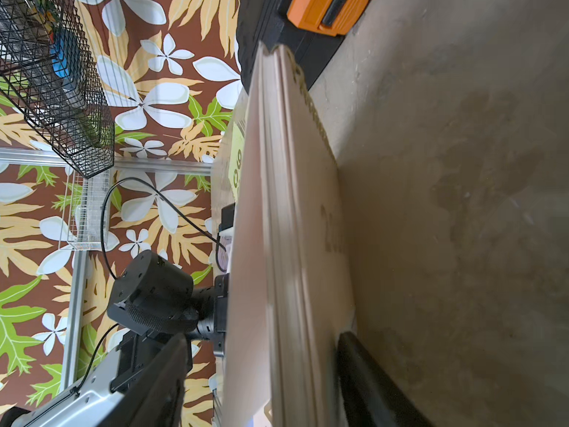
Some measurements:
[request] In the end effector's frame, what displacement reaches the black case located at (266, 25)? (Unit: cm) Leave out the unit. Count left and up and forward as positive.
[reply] (+0, +12, +19)
